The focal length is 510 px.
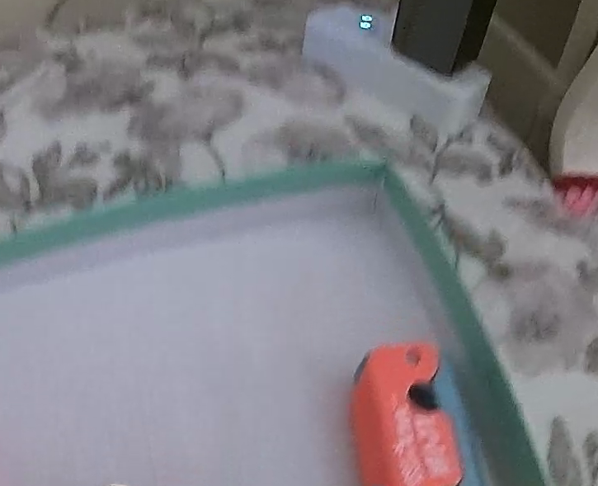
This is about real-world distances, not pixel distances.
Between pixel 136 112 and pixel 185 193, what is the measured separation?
11.3cm

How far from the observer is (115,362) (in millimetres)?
187

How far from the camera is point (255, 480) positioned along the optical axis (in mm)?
162

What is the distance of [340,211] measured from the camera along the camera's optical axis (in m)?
0.24

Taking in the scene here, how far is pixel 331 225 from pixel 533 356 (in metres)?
0.11

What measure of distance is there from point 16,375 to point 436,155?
24.0 cm

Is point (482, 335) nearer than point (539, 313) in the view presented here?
Yes

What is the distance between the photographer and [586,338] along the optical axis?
0.696 ft

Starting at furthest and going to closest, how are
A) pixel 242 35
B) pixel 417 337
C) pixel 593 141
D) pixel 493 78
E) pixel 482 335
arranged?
pixel 493 78, pixel 242 35, pixel 593 141, pixel 417 337, pixel 482 335

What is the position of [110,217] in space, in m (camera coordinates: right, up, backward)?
(-0.077, 0.013, -0.201)

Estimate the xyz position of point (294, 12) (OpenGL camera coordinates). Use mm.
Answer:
(1, 186, -378)

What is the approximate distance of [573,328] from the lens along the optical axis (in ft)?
0.70

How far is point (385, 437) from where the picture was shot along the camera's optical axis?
0.15 metres

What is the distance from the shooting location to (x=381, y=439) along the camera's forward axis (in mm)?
155

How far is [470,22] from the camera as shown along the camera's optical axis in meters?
0.25

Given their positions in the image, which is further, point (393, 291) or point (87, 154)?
point (87, 154)

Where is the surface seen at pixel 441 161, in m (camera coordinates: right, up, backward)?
(0.080, 0.048, -0.277)

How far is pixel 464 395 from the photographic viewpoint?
184 mm

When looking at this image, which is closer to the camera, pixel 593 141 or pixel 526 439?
pixel 526 439

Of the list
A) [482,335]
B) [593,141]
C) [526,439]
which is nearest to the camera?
[526,439]

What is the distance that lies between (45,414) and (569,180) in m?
0.31

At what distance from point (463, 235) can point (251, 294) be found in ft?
0.36

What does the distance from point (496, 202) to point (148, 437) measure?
8.20 inches
